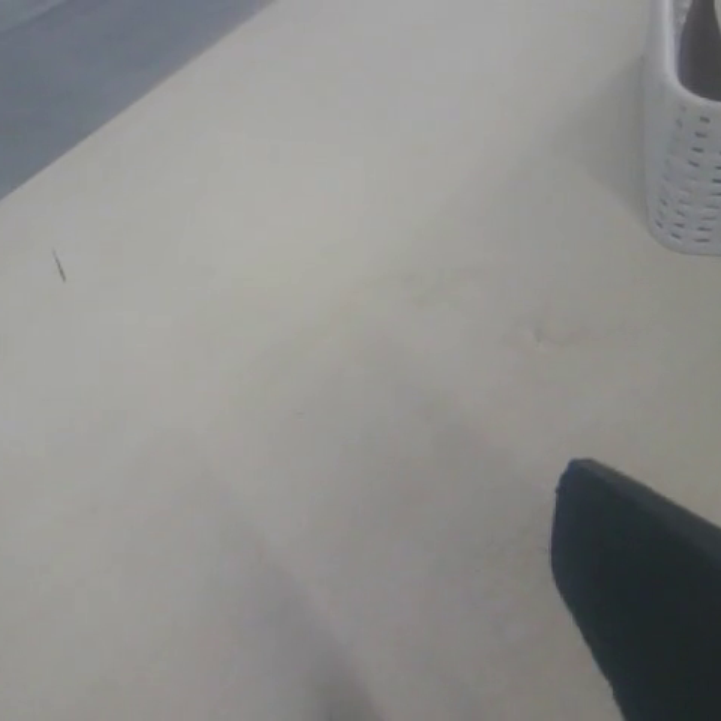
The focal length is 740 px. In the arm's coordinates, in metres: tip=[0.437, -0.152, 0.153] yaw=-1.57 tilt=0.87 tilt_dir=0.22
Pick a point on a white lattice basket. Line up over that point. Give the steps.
White lattice basket: at (696, 135)
Where the gripper would land: (390, 633)
Offset right in the picture ≈ 0.119 m
Offset up in the picture ≈ 0.145 m
Picture right, in the arm's axes = (cos(yaw), sin(yaw)) = (cos(-1.57), sin(-1.57)) = (0.001, -1.000)
Picture up, in the arm's axes = (-sin(yaw), cos(yaw)) = (1.000, 0.001)
Move = offset right × picture right + offset up × picture up = 0.119 × (0.001, -1.000) + 0.145 × (1.000, 0.001) = (0.145, -0.119) m
Target = tip + move = (0.437, -0.152) + (0.145, -0.119) = (0.582, -0.271) m
Distance to move = √(0.145² + (-0.119)²) = 0.188 m
Already lined up (within 0.02 m)? 0.188 ≥ 0.02, so no
